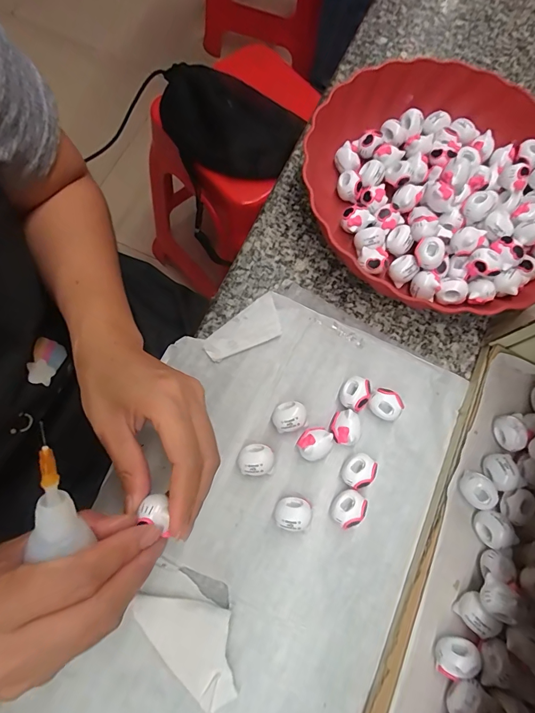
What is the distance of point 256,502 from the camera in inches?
11.23

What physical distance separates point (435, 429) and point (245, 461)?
153 millimetres

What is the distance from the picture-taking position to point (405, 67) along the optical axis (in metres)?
0.36

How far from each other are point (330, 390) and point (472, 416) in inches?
4.29

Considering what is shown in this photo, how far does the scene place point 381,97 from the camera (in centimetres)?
37.4

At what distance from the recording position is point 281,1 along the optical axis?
1633 millimetres

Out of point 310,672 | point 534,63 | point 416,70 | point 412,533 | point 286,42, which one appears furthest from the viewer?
point 286,42

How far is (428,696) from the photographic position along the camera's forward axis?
0.820 ft

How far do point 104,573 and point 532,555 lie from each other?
26.4 centimetres

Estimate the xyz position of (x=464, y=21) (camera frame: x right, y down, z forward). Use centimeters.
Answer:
(22.8, -38.7, 45.8)

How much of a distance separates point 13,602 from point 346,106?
0.42m

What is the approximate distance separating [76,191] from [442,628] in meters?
0.41

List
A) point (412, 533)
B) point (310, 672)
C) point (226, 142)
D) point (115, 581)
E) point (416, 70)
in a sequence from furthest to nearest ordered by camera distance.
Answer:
1. point (226, 142)
2. point (416, 70)
3. point (412, 533)
4. point (310, 672)
5. point (115, 581)

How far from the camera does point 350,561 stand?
10.99 inches

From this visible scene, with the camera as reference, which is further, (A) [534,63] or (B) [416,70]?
(A) [534,63]

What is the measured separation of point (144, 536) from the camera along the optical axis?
197 mm

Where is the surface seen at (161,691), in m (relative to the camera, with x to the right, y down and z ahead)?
(-0.067, 0.210, 0.248)

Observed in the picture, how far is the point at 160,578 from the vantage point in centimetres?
26.5

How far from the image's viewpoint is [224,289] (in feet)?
1.10

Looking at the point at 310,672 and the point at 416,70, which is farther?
the point at 416,70

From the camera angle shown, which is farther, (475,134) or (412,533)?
(475,134)

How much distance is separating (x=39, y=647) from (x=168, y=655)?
117 millimetres

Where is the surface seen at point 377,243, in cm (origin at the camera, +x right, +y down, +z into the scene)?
(9.2, -9.5, 33.4)
